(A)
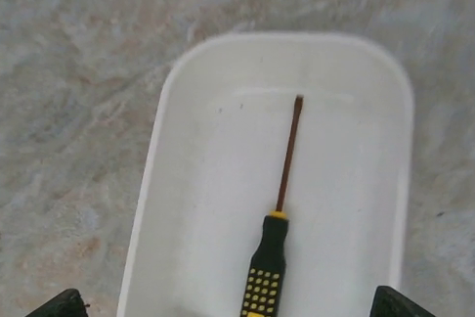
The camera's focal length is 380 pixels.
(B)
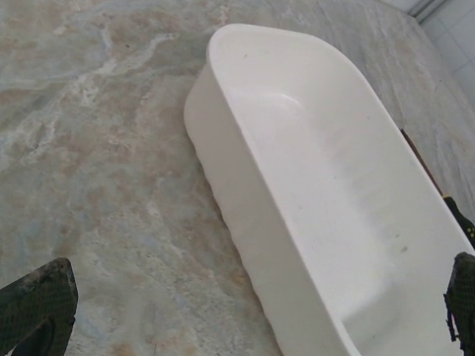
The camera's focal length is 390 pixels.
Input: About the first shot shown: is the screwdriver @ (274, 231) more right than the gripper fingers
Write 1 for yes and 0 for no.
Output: 1
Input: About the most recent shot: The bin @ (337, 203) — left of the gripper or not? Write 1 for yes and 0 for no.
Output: 0
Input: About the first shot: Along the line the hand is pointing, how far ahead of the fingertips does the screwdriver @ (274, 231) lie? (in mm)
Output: 156
